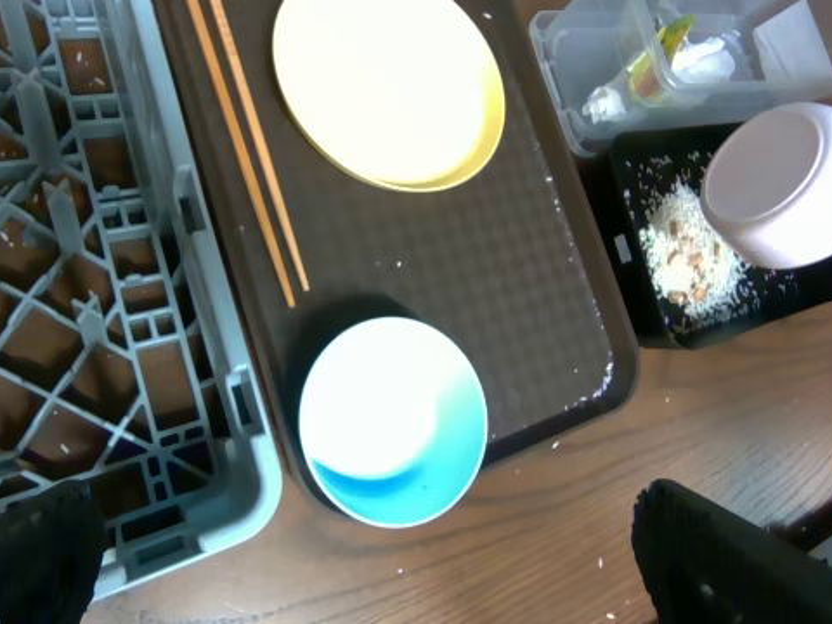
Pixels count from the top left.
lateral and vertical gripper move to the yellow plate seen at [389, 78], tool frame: 21 mm to the right / 44 mm up
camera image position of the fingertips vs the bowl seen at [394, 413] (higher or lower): Lower
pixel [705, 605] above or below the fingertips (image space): Below
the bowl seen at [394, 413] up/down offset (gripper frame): 150 mm down
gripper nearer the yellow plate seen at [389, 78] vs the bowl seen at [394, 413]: The bowl
